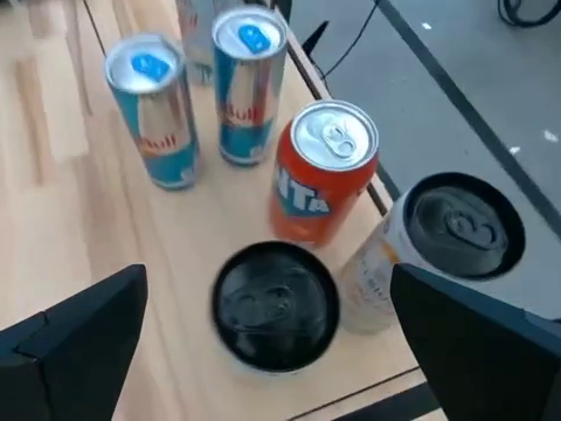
* **true width of the blue can at 145,63:** 47 mm
* **closer to viewer the black-topped can at 449,229 vs the blue can at 145,63:** The black-topped can
